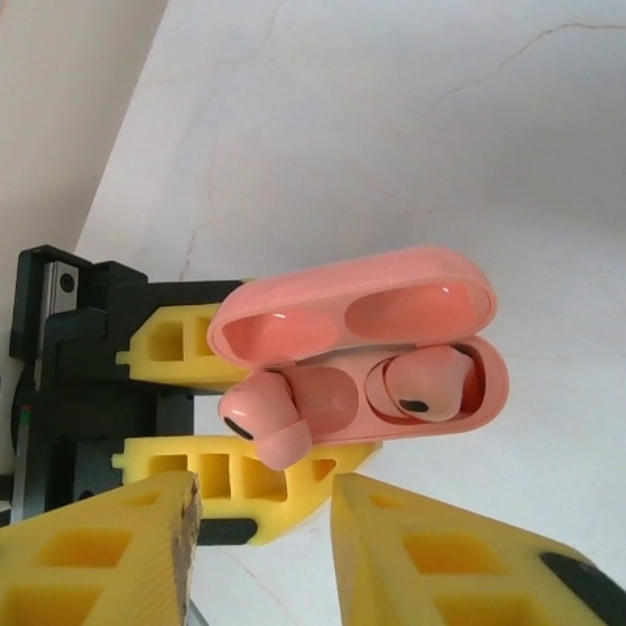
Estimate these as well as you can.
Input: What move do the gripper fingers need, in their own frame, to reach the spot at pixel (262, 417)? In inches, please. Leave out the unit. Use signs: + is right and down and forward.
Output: [0.0, -0.4, 0.4]
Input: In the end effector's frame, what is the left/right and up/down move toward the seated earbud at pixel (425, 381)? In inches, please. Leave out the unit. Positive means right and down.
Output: [1.1, -0.9]
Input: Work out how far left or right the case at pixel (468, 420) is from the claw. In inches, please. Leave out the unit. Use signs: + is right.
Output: 1.5
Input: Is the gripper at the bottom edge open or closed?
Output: The gripper is open, with a gap between its yellow fingers.
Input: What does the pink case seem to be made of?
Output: Smooth, glossy plastic
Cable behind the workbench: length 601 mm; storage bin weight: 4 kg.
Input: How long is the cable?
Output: The cable is 601 mm long.
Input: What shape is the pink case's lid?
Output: The lid is an elongated shape with rounded ends.
